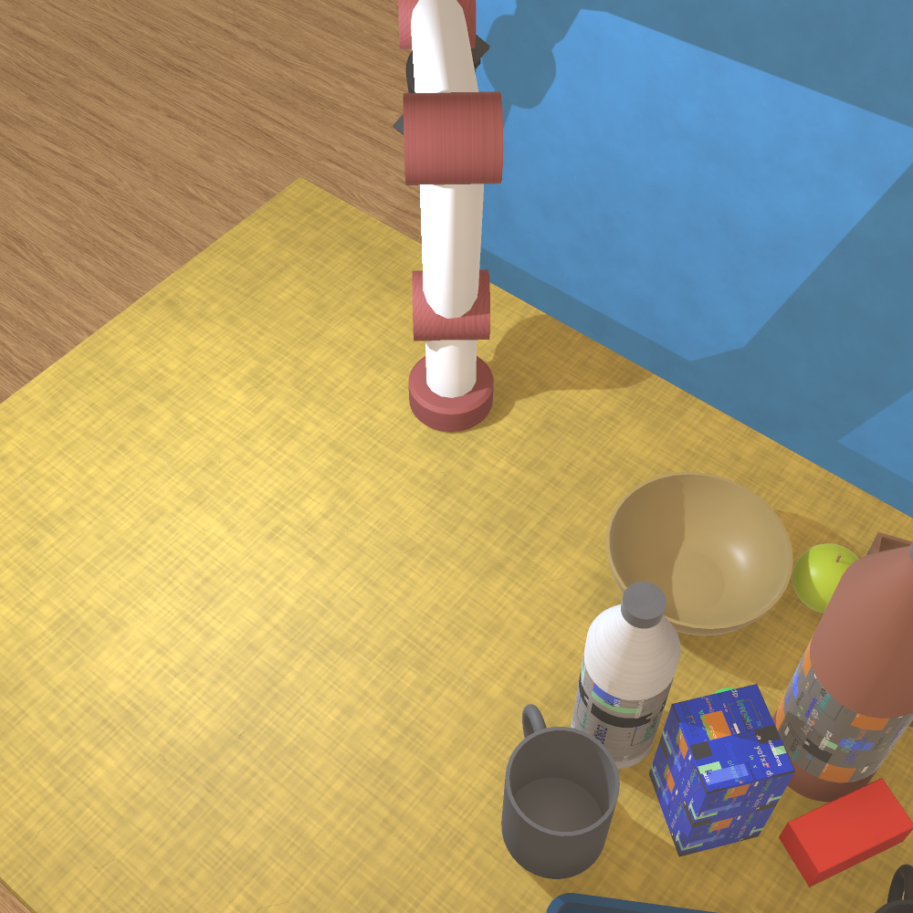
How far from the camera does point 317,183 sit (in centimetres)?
233.5

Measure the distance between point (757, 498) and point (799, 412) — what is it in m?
0.458

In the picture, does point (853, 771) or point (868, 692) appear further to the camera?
point (853, 771)

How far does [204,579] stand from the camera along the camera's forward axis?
1090 mm

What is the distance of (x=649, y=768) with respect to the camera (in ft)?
3.226

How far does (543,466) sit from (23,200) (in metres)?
1.538

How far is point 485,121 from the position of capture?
0.842m

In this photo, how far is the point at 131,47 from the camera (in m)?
2.601

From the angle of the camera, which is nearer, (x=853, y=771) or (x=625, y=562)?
(x=853, y=771)

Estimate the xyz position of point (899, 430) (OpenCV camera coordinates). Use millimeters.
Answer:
(513, -30, 1405)

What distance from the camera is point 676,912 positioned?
0.899 meters

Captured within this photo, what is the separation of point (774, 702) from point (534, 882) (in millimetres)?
256

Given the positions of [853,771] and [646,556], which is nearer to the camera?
[853,771]

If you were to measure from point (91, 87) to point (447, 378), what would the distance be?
1.704m

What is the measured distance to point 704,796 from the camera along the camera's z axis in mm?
843

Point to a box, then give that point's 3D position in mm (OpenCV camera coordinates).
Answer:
(845, 832), at (294, 284, 916)

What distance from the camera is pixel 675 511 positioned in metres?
1.107

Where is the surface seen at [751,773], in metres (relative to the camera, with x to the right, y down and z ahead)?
(0.205, 0.221, 0.844)
